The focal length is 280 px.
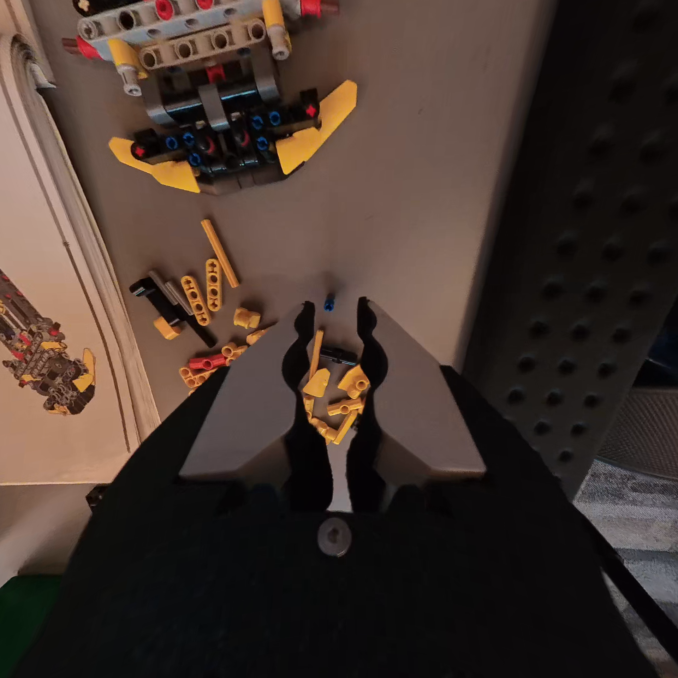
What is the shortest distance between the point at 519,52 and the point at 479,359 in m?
0.151

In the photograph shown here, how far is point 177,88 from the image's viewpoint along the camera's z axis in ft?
0.424

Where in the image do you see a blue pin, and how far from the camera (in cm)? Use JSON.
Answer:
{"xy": [329, 304], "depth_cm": 16.9}

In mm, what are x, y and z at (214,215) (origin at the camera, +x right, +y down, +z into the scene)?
(-70, -69, 160)

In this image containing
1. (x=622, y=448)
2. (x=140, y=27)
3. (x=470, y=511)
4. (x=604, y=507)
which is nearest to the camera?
(x=470, y=511)

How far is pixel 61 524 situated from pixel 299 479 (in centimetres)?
22.5

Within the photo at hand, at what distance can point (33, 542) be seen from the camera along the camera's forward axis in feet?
0.847

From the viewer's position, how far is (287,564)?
0.152 feet

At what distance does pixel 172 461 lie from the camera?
66 mm

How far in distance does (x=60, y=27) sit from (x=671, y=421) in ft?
1.490

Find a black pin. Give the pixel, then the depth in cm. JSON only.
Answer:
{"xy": [337, 355], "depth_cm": 18.2}

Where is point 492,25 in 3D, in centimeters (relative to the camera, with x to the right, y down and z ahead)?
(7.0, -14.3, 13.0)

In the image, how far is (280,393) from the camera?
0.277 feet

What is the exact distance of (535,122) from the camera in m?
0.136

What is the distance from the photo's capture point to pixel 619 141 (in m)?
0.126

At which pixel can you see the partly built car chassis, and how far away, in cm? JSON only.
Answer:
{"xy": [227, 121], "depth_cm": 12.2}

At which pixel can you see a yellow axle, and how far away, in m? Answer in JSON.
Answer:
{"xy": [220, 253], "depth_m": 0.163}

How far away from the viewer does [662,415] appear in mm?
223

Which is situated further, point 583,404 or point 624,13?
point 583,404

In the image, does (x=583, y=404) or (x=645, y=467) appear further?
(x=645, y=467)

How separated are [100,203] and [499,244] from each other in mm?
222
